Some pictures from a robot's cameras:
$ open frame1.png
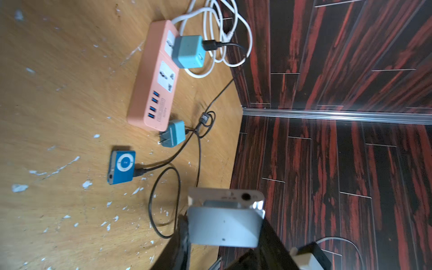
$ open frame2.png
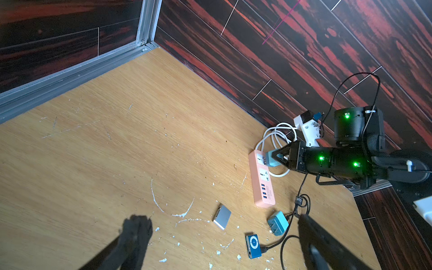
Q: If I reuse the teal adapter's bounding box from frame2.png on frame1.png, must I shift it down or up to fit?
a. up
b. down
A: a
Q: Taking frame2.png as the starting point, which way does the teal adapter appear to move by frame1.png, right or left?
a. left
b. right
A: a
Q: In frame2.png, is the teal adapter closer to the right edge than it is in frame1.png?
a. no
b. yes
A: b
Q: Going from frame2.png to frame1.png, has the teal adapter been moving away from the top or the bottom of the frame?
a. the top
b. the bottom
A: b
